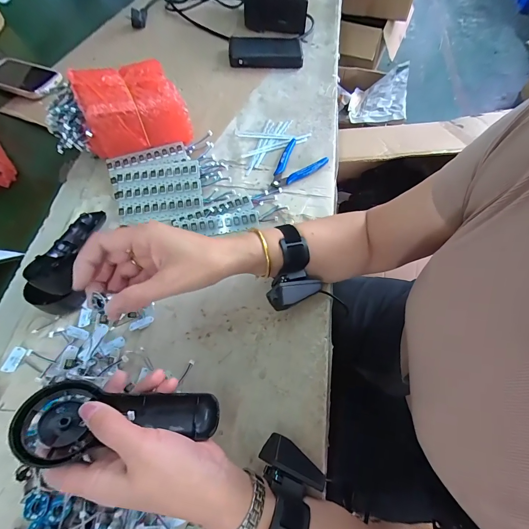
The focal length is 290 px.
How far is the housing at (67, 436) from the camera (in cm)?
25.7
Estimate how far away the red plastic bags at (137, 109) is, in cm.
48.3
